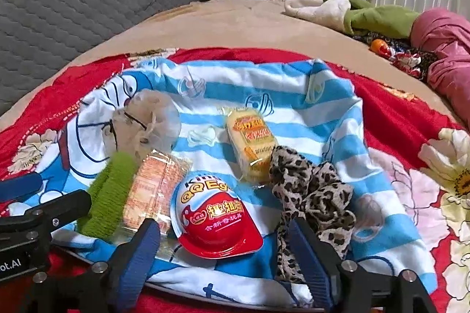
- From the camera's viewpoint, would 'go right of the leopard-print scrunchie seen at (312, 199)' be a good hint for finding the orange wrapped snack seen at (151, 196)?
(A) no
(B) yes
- A
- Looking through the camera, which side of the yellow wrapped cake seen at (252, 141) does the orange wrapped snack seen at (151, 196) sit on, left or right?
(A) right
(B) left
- B
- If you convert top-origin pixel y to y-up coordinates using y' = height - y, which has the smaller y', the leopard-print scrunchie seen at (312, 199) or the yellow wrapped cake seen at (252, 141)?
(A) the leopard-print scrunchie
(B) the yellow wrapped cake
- A
